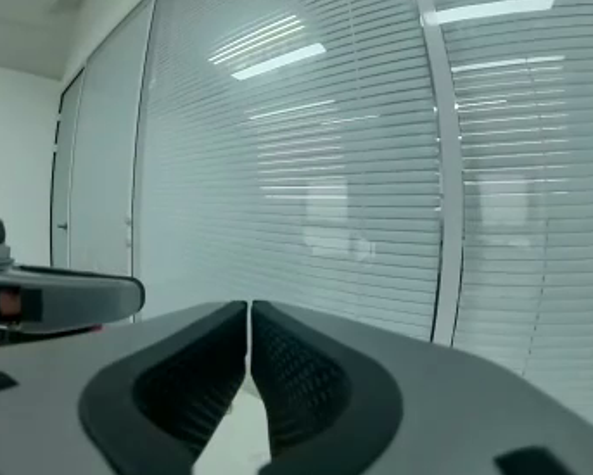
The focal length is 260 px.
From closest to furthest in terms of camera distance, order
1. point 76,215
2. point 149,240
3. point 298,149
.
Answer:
point 298,149 → point 149,240 → point 76,215

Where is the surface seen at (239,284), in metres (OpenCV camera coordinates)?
(-0.150, 0.128, 0.699)

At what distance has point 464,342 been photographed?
0.45 m

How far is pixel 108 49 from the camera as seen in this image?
43.20 inches

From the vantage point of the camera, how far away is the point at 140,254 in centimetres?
94.5

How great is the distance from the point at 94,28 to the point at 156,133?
1.67 metres

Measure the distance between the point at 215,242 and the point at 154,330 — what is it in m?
0.68

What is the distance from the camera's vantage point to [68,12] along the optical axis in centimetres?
157.8

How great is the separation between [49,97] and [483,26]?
3.36m

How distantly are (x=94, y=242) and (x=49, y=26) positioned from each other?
2801 mm

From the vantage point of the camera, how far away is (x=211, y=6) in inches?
25.68

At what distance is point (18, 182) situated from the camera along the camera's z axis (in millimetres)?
1665

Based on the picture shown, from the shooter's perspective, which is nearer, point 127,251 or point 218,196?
point 218,196

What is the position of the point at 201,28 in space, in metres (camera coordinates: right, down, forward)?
(-0.320, -0.723, 0.684)

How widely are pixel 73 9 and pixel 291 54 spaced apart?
3473 millimetres

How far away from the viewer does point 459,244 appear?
421mm

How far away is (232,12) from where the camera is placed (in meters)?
0.61

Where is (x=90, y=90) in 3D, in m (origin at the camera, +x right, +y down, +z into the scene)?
(-1.377, -0.936, 1.235)

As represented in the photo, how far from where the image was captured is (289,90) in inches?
22.17

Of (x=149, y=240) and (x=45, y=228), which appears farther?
(x=45, y=228)

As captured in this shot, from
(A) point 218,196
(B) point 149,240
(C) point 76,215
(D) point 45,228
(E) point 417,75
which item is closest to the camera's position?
(E) point 417,75

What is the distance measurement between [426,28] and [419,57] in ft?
0.20
